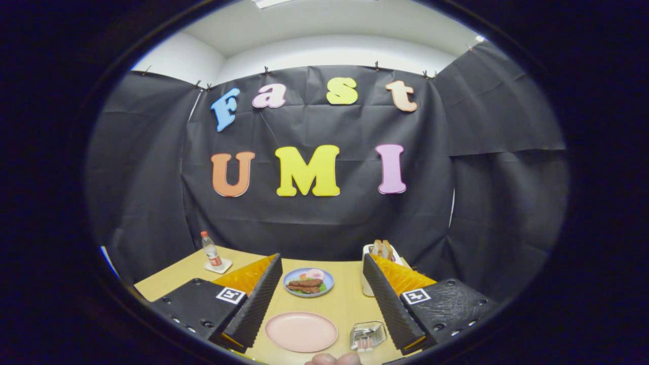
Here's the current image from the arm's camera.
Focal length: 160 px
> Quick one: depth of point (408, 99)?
about 78.4 centimetres
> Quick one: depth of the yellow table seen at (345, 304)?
about 40.8 centimetres
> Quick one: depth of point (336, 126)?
about 83.8 centimetres
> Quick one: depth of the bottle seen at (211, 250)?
about 51.0 centimetres
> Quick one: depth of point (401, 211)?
about 85.0 centimetres
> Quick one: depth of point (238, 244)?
about 85.8 centimetres
